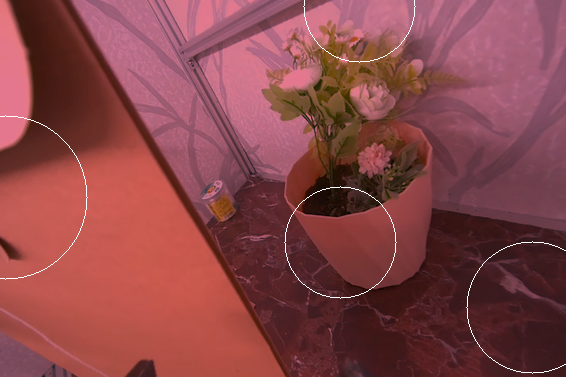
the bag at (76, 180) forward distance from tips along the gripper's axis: 2.7 cm
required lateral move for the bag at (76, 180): left
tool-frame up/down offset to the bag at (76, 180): 5.5 cm up
